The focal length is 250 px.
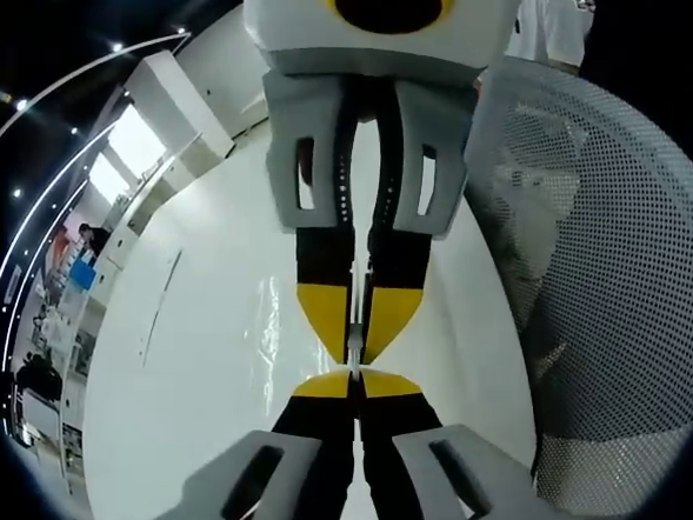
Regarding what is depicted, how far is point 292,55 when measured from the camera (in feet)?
0.197

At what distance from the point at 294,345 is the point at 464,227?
0.216 m

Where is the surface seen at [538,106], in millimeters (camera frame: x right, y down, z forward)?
(159, -127, 130)

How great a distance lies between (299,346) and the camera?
0.240 m

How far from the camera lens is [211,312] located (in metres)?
0.330

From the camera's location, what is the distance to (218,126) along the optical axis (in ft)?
11.020

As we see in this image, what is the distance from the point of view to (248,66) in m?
2.964

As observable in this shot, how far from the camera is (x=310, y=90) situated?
0.078 metres

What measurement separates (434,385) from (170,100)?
4.360 m

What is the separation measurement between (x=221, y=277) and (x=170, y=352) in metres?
0.167

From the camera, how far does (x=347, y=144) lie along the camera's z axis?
0.100 meters

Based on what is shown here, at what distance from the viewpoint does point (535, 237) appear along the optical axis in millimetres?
172

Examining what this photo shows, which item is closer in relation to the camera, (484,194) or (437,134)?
(437,134)

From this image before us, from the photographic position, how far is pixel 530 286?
7.01 inches

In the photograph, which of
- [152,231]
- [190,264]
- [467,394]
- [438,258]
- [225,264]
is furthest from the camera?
[152,231]

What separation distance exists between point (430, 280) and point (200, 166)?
13.006 ft

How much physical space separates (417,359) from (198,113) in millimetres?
4383

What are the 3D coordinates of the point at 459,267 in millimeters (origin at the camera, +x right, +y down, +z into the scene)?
(107, 8, 220)

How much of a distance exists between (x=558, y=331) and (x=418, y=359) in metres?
0.123

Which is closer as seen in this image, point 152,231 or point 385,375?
point 385,375

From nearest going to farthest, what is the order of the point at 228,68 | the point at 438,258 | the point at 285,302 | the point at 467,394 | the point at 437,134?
the point at 437,134 < the point at 467,394 < the point at 438,258 < the point at 285,302 < the point at 228,68

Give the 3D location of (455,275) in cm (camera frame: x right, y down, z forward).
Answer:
(10.2, 1.5, 21.7)

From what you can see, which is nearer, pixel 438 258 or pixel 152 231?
pixel 438 258
